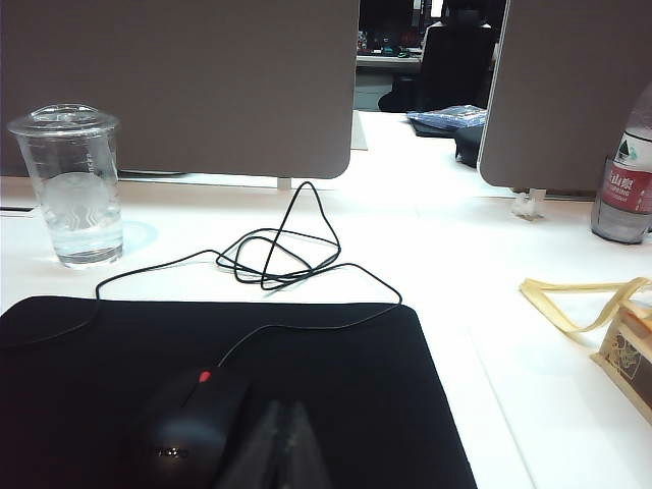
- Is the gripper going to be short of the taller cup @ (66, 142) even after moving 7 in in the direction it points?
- Yes
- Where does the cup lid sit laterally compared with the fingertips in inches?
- 9.8 in to the left
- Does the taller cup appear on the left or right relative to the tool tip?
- Left
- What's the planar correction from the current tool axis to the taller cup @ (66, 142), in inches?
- 9.3 in to the left, 2.3 in down
